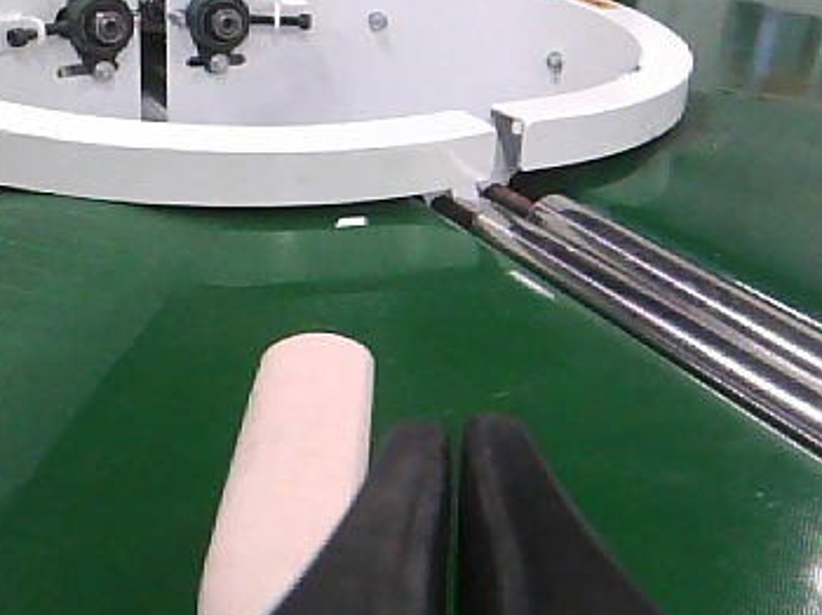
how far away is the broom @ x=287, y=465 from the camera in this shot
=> It's 322 millimetres away.
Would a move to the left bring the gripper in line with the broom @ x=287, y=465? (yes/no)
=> yes
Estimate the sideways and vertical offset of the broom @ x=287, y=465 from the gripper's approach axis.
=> Go 44 millimetres left and 110 millimetres down.
